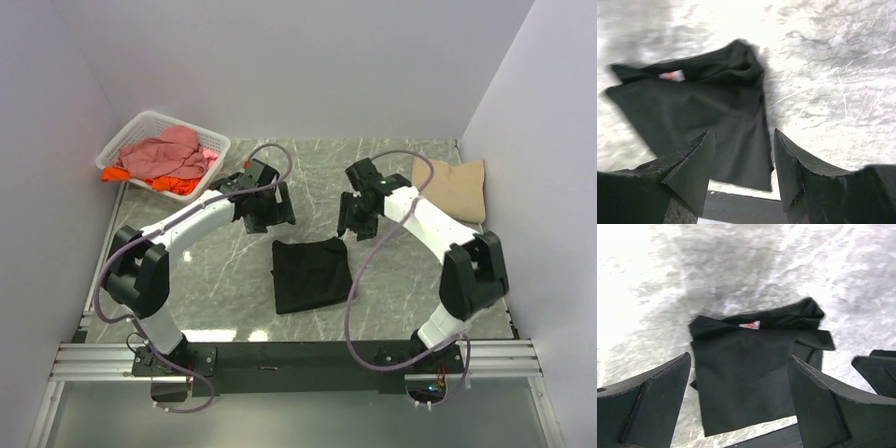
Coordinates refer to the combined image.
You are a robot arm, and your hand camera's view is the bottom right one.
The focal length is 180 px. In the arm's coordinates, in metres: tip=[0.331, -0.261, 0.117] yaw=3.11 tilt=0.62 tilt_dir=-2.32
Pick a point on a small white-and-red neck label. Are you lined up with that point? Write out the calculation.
Small white-and-red neck label: at (749, 325)
Where the gripper would land if lowered straight down: (710, 323)
Error right in the picture ≈ 0.058 m
Error up in the picture ≈ -0.015 m
Picture right, in the arm's axes = (cos(yaw), sin(yaw)) = (cos(3.11), sin(3.11)) = (-1.000, 0.032)
Picture up, in the arm's axes = (-sin(yaw), cos(yaw)) = (-0.032, -1.000)
Move = error right * picture right + error up * picture up = 0.058 * (-1.000, 0.032) + (-0.015) * (-0.032, -1.000) = (-0.058, 0.017) m
Target = tip + move = (0.331, -0.261) + (-0.058, 0.017) = (0.273, -0.244) m
Length of the move = sqrt((-0.058)^2 + 0.017^2) = 0.060 m
Lined up (within 0.02 m)? 0.060 >= 0.02, so no
